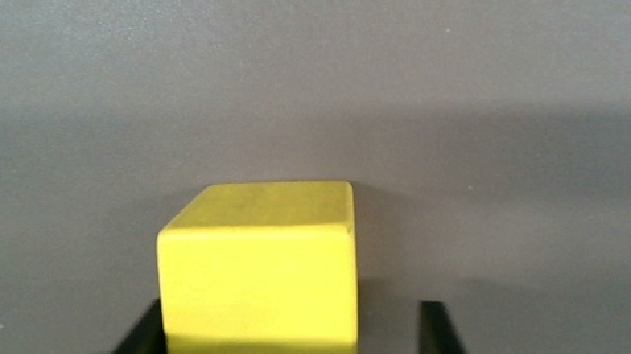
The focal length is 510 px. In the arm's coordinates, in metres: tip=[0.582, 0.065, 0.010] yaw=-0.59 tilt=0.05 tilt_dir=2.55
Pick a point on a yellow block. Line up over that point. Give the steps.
Yellow block: at (263, 280)
Going straight down, the gripper lands at: (303, 322)
Gap right in the picture: about -0.005 m
Gap up in the picture: about 0.029 m
Picture right, in the arm's axes = (cos(yaw), sin(yaw)) = (cos(-0.59), sin(-0.59)) = (0.831, -0.556)
Picture up, in the arm's axes = (-sin(yaw), cos(yaw)) = (0.556, 0.831)
Move = gap right * picture right + gap up * picture up = -0.005 * (0.831, -0.556) + 0.029 * (0.556, 0.831) = (0.012, 0.027) m
New position = tip + move = (0.582, 0.065) + (0.012, 0.027) = (0.594, 0.092) m
Length of the move = sqrt(0.012^2 + 0.027^2) = 0.030 m
Lined up before the move (within 0.02 m)? 0.030 >= 0.02, so no
